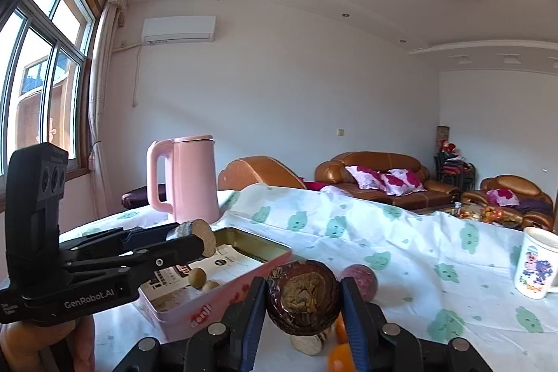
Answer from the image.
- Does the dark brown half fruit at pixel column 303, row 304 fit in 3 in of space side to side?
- Yes
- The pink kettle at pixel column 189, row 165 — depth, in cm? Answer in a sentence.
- The pink kettle at pixel column 189, row 165 has a depth from the camera of 49.4 cm.
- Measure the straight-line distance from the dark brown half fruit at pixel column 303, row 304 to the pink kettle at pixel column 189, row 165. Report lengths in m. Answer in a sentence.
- The dark brown half fruit at pixel column 303, row 304 and the pink kettle at pixel column 189, row 165 are 0.499 m apart.
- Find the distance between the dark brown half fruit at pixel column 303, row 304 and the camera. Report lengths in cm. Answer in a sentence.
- The dark brown half fruit at pixel column 303, row 304 has a depth from the camera of 10.1 cm.
